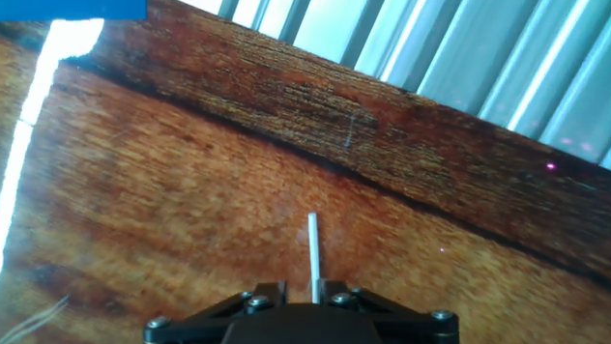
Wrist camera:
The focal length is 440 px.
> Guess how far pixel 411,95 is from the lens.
25.8 cm
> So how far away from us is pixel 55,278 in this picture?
31.9 cm
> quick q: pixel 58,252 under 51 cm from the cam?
yes
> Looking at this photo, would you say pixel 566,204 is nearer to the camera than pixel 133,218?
yes
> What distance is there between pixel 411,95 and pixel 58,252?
26.6 cm
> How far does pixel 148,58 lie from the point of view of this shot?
27.4 cm
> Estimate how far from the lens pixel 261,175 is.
28.2 cm
